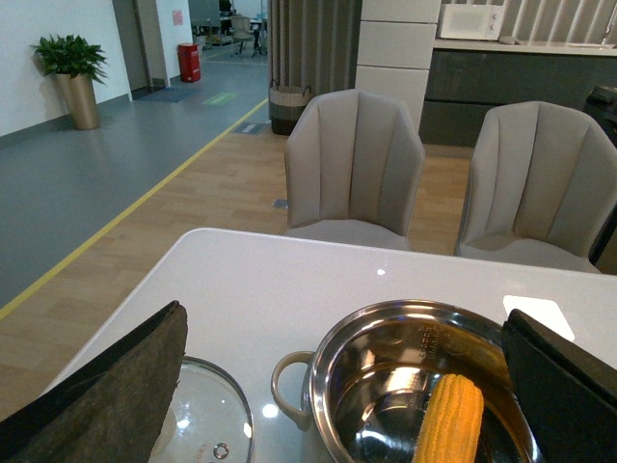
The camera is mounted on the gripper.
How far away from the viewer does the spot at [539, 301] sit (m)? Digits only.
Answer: 0.681
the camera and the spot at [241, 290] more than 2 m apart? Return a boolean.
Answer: false
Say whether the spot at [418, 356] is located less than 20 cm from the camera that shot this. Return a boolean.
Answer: false
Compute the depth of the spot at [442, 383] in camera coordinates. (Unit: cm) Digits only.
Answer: 31.5
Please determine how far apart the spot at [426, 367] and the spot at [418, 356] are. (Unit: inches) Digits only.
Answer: 0.6
